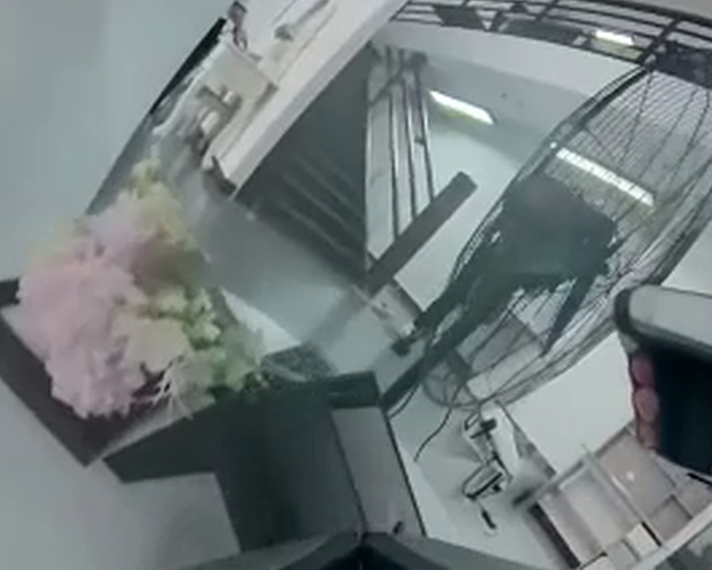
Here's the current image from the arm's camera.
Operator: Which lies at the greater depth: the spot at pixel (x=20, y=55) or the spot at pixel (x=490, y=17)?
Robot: the spot at pixel (x=490, y=17)
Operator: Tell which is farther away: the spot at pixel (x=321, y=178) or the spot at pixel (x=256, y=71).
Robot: the spot at pixel (x=321, y=178)
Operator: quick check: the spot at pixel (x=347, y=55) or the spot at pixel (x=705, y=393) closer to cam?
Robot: the spot at pixel (x=705, y=393)
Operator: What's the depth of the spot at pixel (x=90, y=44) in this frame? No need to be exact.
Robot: 0.3 m
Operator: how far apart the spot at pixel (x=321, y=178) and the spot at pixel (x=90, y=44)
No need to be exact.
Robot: 2.9 m
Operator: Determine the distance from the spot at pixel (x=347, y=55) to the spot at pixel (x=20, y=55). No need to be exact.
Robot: 2.3 m
